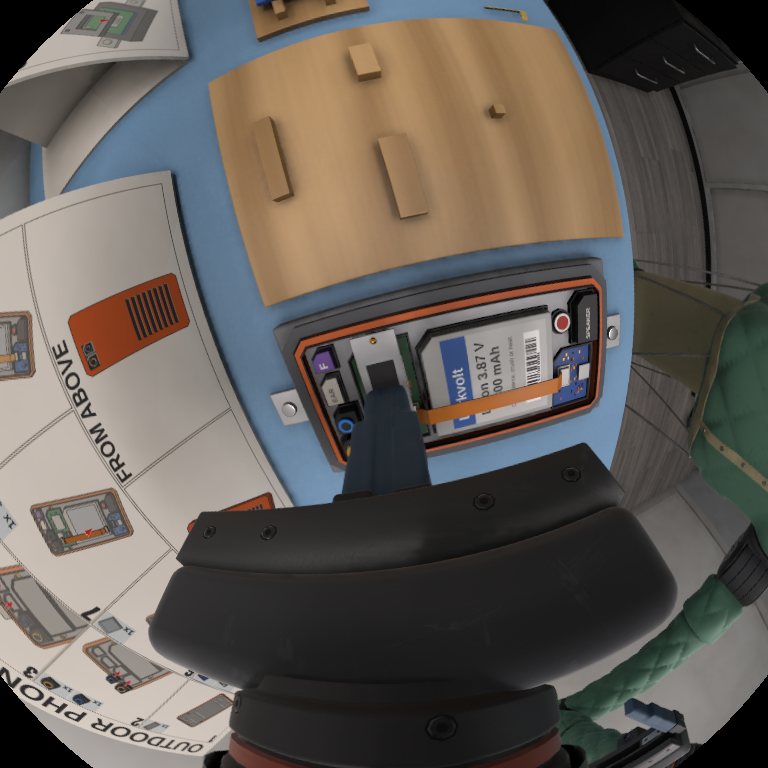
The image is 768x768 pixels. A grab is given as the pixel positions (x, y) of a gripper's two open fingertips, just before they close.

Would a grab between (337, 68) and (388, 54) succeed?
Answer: Yes

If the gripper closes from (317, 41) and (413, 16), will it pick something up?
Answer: No

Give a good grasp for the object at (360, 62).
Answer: [[332, 72], [396, 58]]

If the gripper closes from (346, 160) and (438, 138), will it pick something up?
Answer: Yes

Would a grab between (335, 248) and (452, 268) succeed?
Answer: No

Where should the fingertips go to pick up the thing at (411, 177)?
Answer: [[366, 185], [438, 170]]

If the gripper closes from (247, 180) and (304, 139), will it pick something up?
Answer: Yes

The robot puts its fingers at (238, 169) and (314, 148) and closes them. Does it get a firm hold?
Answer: Yes

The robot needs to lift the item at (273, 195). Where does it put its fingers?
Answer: [[246, 171], [304, 147]]

